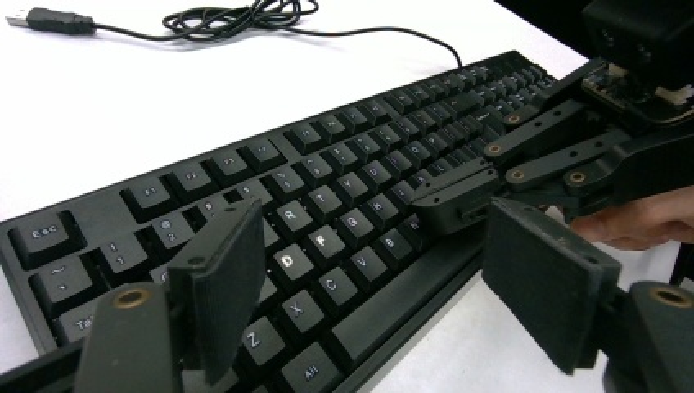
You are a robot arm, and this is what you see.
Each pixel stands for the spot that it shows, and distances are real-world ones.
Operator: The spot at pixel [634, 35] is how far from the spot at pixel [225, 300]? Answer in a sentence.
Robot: A straight line from the spot at pixel [225, 300] to the spot at pixel [634, 35] would be 18.2 cm long.
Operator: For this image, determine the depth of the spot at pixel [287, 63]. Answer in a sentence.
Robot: The distance between the camera and the spot at pixel [287, 63] comes out to 28.0 cm.
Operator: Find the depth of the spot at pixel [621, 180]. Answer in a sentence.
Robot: The z-distance from the camera to the spot at pixel [621, 180] is 14.0 cm.
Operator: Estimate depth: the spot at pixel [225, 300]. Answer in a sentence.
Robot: The camera sees the spot at pixel [225, 300] at a depth of 7.5 cm.
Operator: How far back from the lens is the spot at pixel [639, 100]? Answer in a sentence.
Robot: From the lens, the spot at pixel [639, 100] is about 15.4 cm away.
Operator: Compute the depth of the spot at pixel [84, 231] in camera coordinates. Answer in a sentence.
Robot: From the look of it, the spot at pixel [84, 231] is 13.8 cm from the camera.
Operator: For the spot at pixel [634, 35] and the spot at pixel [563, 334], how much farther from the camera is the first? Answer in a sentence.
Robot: The extra depth of the spot at pixel [634, 35] over the spot at pixel [563, 334] is 7.2 cm.
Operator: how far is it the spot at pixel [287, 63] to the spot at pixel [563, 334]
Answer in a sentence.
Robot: The real-world distance between the spot at pixel [287, 63] and the spot at pixel [563, 334] is approximately 26.3 cm.
